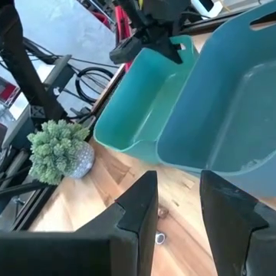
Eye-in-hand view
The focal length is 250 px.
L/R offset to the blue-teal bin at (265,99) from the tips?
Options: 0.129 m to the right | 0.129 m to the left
0.129 m to the right
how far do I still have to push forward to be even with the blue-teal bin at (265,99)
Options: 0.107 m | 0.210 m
0.210 m
